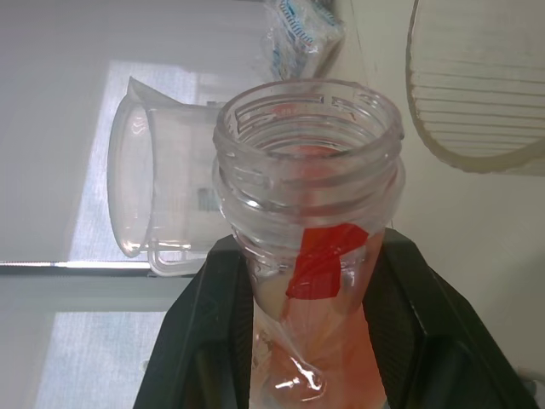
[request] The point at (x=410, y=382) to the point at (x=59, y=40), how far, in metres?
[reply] approx. 1.025 m
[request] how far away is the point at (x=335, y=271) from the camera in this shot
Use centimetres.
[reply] approx. 6.6 cm
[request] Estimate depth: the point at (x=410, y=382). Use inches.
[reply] approx. 2.5 in
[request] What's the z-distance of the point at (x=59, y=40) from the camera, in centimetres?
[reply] approx. 81.1 cm
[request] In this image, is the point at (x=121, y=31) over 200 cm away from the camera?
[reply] no
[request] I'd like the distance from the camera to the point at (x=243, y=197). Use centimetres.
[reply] approx. 6.2 cm
